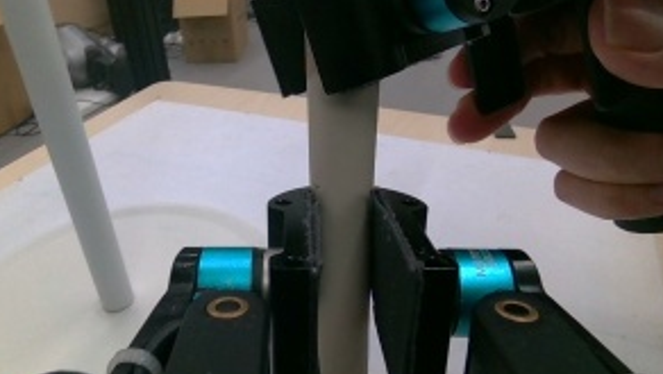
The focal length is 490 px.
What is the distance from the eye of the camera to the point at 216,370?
0.057 m

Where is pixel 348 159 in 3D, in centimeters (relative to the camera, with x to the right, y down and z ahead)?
(0.3, -0.5, 9.5)

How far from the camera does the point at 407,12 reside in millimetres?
119

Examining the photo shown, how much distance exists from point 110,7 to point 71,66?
3.086 feet

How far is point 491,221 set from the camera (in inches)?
14.65

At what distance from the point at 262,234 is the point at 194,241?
0.047 m

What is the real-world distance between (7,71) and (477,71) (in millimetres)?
2254

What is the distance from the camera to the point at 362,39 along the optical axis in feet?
0.320

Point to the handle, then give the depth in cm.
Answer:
(341, 198), 9.4 cm

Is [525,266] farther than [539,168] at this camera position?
No

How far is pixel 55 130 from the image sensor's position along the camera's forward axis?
21.9 cm

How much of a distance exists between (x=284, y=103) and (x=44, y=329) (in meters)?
0.366

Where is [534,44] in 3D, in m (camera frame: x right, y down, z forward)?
(0.068, -0.048, 0.172)

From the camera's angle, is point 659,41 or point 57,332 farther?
point 57,332

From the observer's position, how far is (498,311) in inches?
2.84

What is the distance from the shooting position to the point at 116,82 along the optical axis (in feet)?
7.260

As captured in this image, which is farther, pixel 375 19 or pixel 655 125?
pixel 655 125

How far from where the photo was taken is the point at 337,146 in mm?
95
